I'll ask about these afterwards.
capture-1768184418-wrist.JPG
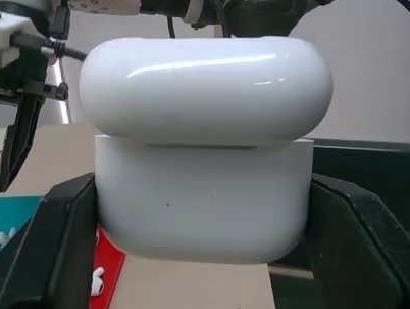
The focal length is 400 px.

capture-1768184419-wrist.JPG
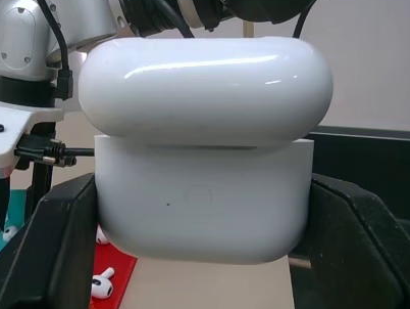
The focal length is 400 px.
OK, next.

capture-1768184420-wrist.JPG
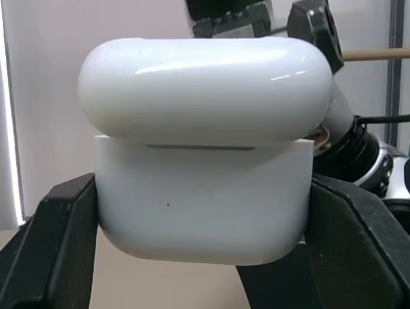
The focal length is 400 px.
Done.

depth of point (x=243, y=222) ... 92 mm
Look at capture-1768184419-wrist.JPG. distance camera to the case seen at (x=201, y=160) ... 88 mm
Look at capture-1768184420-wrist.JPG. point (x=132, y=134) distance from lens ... 84 mm
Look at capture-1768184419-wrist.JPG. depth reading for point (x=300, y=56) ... 78 mm
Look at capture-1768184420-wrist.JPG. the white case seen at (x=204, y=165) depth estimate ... 92 mm
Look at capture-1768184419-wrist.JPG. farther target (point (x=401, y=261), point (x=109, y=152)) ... Point (x=109, y=152)
